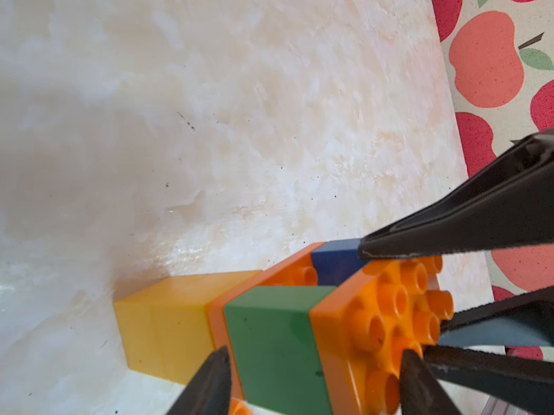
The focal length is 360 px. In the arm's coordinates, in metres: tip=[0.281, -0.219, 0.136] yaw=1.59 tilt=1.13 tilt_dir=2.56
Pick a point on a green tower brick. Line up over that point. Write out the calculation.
Green tower brick: pixel (280, 358)
Going straight down, the gripper lands at: (259, 357)
Gap right in the picture ≈ 0.004 m
Gap up in the picture ≈ 0.000 m
Picture right, in the arm's axes = (cos(yaw), sin(yaw)) = (cos(1.59), sin(1.59)) = (-0.019, 1.000)
Picture up, in the arm's axes = (-sin(yaw), cos(yaw)) = (-1.000, -0.019)
Move = gap right × picture right + gap up × picture up = 0.004 × (-0.019, 1.000) + 0.000 × (-1.000, -0.019) = (0.000, 0.004) m
Goal = tip + move = (0.281, -0.219) + (0.000, 0.004) = (0.281, -0.215) m
Distance to move = √(0.000² + 0.004²) = 0.004 m
Already lined up (within 0.02 m)? 0.004 < 0.02, so yes
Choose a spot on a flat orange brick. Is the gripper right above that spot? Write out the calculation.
Flat orange brick: pixel (291, 273)
Going straight down, the gripper lands at: (259, 357)
Gap right in the picture ≈ 0.029 m
Gap up in the picture ≈ 0.026 m
Picture right, in the arm's axes = (cos(yaw), sin(yaw)) = (cos(1.59), sin(1.59)) = (-0.019, 1.000)
Picture up, in the arm's axes = (-sin(yaw), cos(yaw)) = (-1.000, -0.019)
Move = gap right × picture right + gap up × picture up = 0.029 × (-0.019, 1.000) + 0.026 × (-1.000, -0.019) = (-0.027, 0.029) m
Goal = tip + move = (0.281, -0.219) + (-0.027, 0.029) = (0.254, -0.190) m
Distance to move = √((-0.027)² + 0.029²) = 0.040 m
Lined up (within 0.02 m)? 0.040 ≥ 0.02, so no
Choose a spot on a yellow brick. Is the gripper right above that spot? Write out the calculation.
Yellow brick: pixel (164, 330)
Going straight down, the gripper lands at: (259, 357)
Gap right in the picture ≈ 0.001 m
Gap up in the picture ≈ 0.006 m
Picture right, in the arm's axes = (cos(yaw), sin(yaw)) = (cos(1.59), sin(1.59)) = (-0.019, 1.000)
Picture up, in the arm's axes = (-sin(yaw), cos(yaw)) = (-1.000, -0.019)
Move = gap right × picture right + gap up × picture up = 0.001 × (-0.019, 1.000) + 0.006 × (-1.000, -0.019) = (-0.006, 0.001) m
Goal = tip + move = (0.281, -0.219) + (-0.006, 0.001) = (0.275, -0.218) m
Distance to move = √((-0.006)² + 0.001²) = 0.006 m
Lined up (within 0.02 m)? 0.006 < 0.02, so yes
